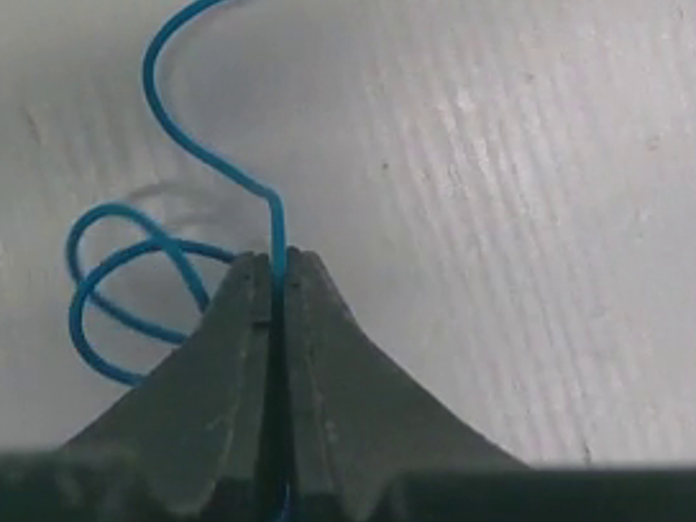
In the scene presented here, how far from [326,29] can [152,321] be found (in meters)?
0.056

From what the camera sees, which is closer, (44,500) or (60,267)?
(44,500)

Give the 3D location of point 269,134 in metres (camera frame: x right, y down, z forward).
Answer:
(-0.013, -0.021, 0.164)

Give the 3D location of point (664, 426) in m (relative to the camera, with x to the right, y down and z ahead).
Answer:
(0.052, 0.027, 0.172)

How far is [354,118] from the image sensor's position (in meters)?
0.164

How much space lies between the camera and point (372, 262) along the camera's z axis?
167 mm

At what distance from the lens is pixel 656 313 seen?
16.9 cm

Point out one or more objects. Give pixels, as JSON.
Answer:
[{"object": "blue cable", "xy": [152, 78]}]

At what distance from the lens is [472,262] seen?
167mm

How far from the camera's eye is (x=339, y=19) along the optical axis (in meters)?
0.162

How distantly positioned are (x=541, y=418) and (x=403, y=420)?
8.9 centimetres

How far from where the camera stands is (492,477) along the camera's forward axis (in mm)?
35

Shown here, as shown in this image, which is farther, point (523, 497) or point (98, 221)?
point (98, 221)

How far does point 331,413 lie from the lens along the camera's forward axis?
8.9 centimetres

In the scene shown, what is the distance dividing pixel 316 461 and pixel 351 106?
9.6 centimetres

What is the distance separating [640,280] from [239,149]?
7.0 centimetres

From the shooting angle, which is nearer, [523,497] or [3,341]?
[523,497]

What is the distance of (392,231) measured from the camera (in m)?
0.166
